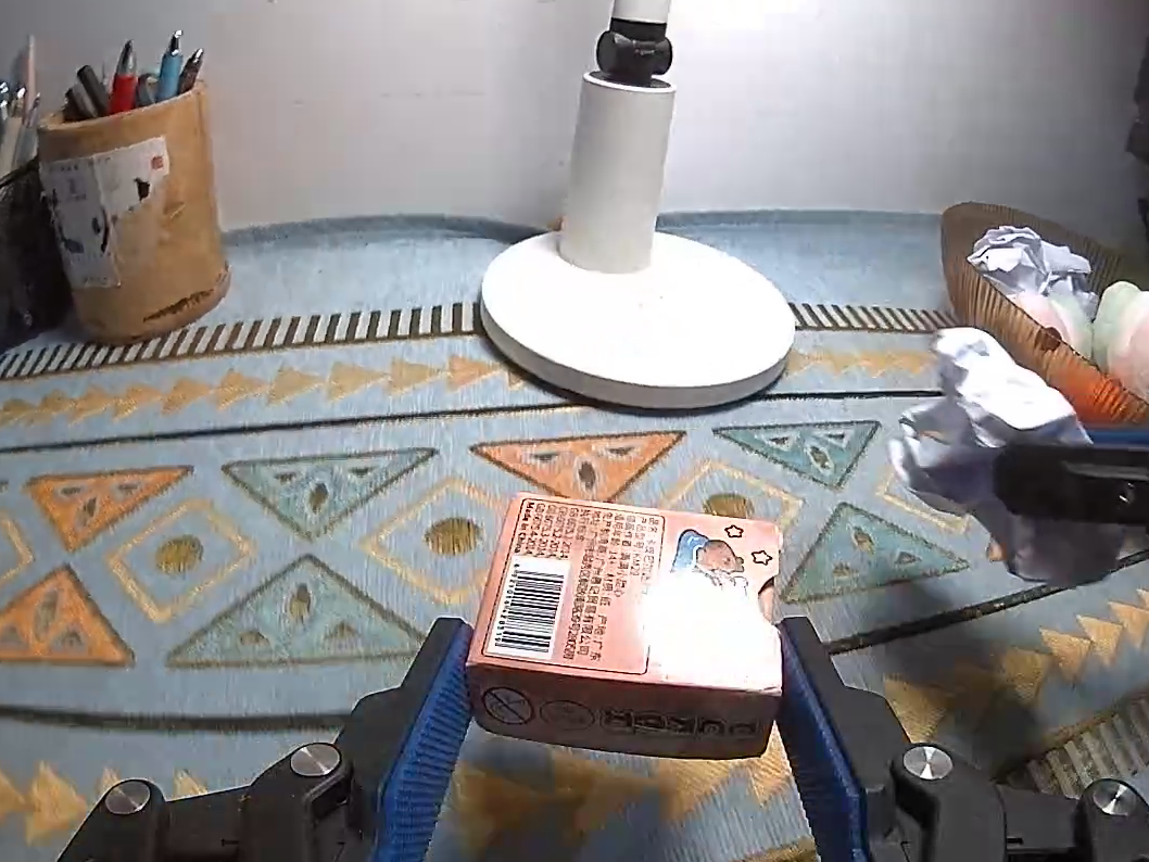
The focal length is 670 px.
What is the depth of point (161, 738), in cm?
14.7
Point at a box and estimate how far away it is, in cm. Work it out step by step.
Pixel: (621, 629)
Edges: (479, 612), (779, 646)
Size in the image = √((779 − 479)² + (646 − 612)²) = 302 px
Physical size ≈ 5.1 cm
Depth = focal length × physical size ÷ size in the image = 670 × 5.1 ÷ 302 = 11.3 cm
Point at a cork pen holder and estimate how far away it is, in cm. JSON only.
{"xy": [133, 178], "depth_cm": 22.6}
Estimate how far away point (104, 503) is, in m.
0.203
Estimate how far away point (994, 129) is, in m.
0.403
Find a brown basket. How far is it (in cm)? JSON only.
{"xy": [1103, 404], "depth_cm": 23.8}
